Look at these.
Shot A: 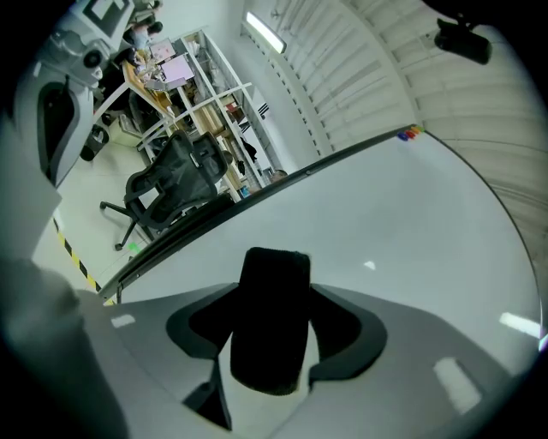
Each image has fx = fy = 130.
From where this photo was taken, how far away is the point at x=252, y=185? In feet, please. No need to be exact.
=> 7ft.
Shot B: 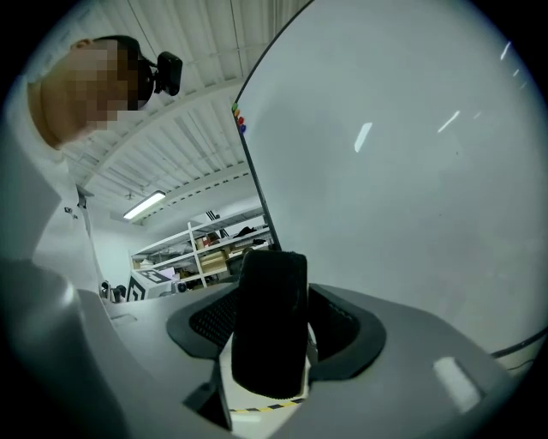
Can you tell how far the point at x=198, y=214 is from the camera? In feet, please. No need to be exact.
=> 10ft.
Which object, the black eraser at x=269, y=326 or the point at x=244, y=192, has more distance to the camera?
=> The point at x=244, y=192.
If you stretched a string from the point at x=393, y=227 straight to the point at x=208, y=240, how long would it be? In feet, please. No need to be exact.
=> 9ft.
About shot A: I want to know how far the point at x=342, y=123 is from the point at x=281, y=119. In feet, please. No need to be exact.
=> 5ft.
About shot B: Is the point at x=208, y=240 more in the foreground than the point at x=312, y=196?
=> No.
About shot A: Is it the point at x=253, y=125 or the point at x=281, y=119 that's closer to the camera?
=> The point at x=253, y=125.
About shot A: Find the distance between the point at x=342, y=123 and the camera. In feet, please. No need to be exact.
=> 6ft.
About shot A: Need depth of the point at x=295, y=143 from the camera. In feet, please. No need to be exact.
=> 9ft.
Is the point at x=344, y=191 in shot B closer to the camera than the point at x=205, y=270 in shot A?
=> No.
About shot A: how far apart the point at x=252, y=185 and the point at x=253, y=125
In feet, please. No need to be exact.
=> 4ft.
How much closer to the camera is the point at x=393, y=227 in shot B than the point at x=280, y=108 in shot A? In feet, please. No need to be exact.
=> 7ft.
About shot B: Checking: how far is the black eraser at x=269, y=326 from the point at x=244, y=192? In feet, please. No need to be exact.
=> 12ft.
